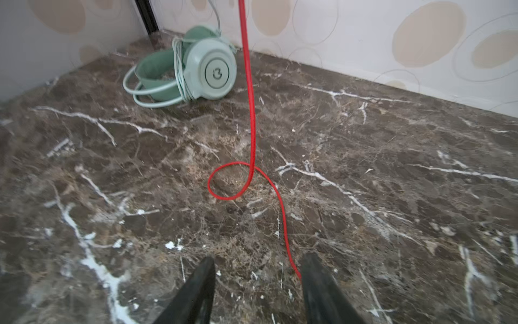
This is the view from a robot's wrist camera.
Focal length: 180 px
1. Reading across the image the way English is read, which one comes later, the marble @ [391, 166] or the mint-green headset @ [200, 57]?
the marble
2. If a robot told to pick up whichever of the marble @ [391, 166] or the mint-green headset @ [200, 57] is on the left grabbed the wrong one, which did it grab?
the marble
